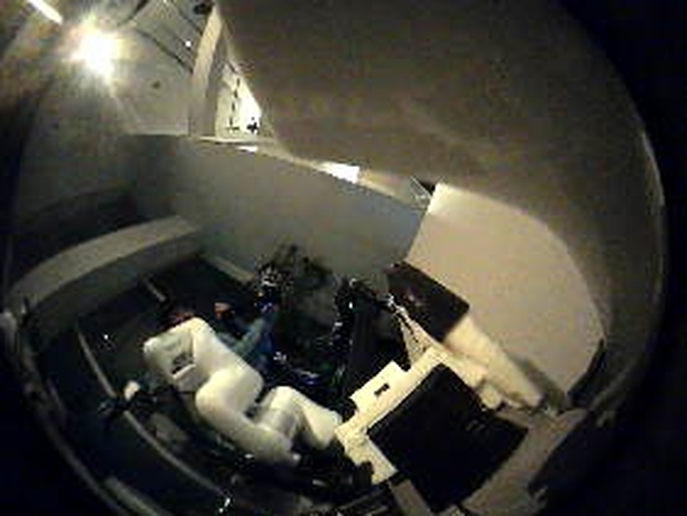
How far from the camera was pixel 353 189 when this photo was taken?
6.298 ft

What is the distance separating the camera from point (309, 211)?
213.6cm

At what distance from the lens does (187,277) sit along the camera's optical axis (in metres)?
2.466

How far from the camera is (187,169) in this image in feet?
7.243

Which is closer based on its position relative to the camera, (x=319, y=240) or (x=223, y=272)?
(x=319, y=240)

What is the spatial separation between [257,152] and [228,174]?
1.950ft

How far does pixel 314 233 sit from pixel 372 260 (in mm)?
798

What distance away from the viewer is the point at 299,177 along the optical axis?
1968mm

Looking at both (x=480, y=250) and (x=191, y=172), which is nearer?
(x=480, y=250)

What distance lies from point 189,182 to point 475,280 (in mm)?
3686

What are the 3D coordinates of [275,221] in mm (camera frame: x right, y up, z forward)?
(-900, 483, 2303)

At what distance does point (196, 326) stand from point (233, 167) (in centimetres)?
246.4

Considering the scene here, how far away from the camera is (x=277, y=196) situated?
213.4 cm

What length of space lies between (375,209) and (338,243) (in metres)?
0.611

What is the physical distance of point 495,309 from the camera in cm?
23.9

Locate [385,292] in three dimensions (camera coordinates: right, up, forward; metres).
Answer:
(0.556, -0.457, 2.426)

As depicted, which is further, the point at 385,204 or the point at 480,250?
the point at 385,204

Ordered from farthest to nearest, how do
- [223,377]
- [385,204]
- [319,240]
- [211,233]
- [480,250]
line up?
[211,233], [319,240], [385,204], [480,250], [223,377]

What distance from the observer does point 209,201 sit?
2.396 meters

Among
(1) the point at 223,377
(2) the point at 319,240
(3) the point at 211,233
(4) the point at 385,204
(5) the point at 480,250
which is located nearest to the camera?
(1) the point at 223,377

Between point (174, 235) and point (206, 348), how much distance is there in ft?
10.797

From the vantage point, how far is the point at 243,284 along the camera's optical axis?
110.99 inches

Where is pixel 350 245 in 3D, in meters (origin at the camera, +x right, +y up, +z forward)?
(0.090, 0.147, 2.230)
